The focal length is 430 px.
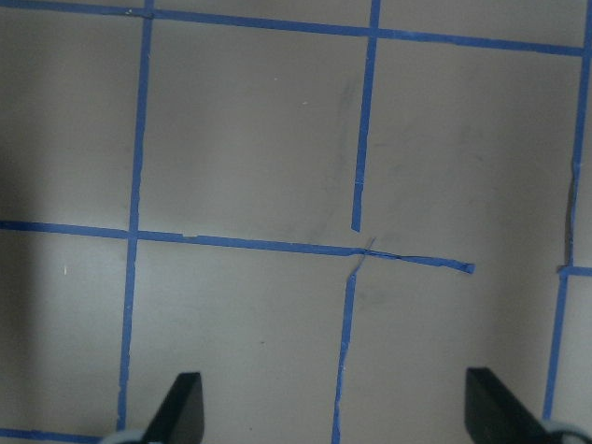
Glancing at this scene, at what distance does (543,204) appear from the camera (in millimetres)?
480

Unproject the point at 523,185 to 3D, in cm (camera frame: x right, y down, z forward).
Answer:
(25.2, -4.0, 47.9)

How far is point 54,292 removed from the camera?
19.04 inches

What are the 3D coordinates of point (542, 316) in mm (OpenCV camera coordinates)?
(278, 107, 486)

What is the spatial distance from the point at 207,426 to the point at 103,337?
15.5cm

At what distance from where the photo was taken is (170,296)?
48.4 centimetres

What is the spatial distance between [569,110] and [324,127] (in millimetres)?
271

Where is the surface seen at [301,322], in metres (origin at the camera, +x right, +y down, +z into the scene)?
(0.006, 0.113, 0.486)

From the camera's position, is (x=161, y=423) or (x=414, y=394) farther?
(x=414, y=394)

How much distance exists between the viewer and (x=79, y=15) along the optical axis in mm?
469

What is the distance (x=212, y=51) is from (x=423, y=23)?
23.1cm

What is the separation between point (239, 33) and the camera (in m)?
0.470

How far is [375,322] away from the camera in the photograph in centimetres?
48.6

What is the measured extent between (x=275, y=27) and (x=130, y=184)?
23.4 centimetres

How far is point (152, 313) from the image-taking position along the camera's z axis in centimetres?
48.5

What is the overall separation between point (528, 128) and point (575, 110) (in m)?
0.056

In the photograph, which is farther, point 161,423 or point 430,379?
point 430,379

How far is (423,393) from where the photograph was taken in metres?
0.490

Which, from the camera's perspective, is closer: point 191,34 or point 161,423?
point 161,423

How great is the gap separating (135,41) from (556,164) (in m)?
0.480

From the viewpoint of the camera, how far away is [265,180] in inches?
18.83
